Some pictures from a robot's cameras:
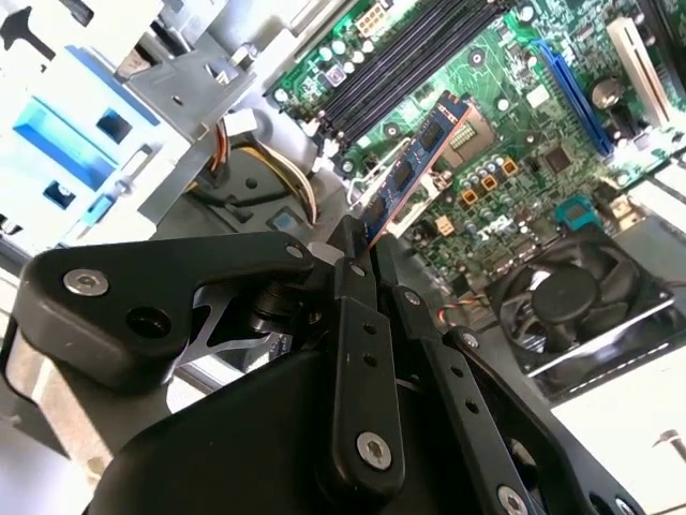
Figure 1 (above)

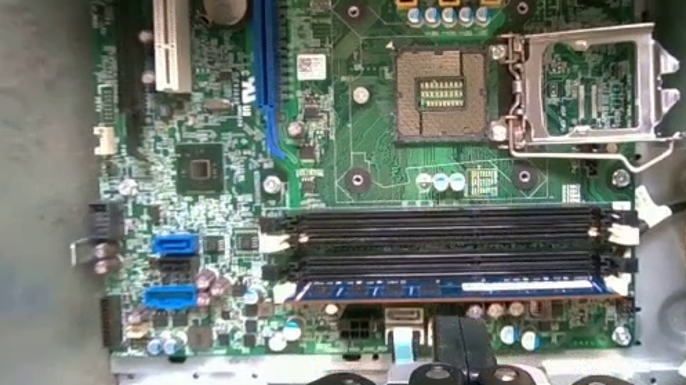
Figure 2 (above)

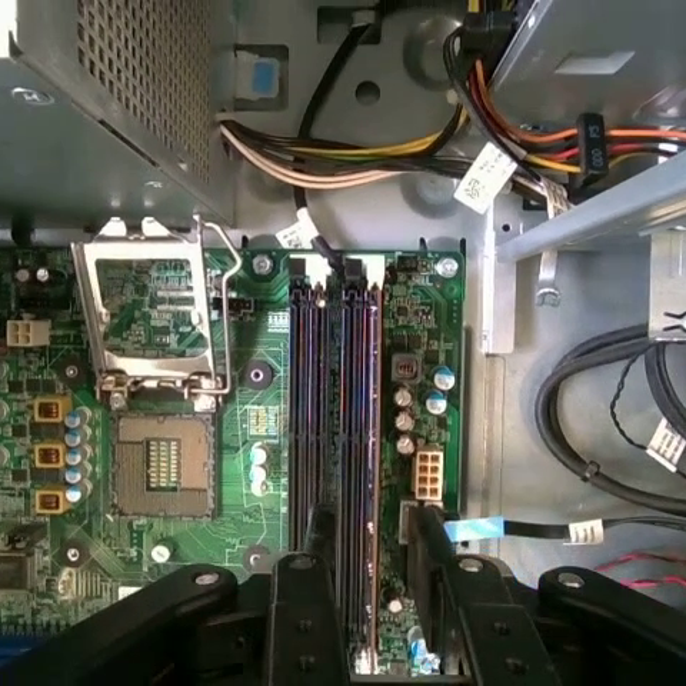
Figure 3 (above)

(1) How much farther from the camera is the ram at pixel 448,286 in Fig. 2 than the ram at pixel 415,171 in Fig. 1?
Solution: 9.6cm
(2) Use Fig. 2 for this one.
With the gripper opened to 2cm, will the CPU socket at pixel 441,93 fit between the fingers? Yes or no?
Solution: no
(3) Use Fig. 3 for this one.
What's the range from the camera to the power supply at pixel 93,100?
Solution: 10.3cm
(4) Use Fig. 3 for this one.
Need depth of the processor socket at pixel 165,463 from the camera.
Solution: 22.6cm
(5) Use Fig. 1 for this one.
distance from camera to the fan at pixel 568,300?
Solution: 27.6cm
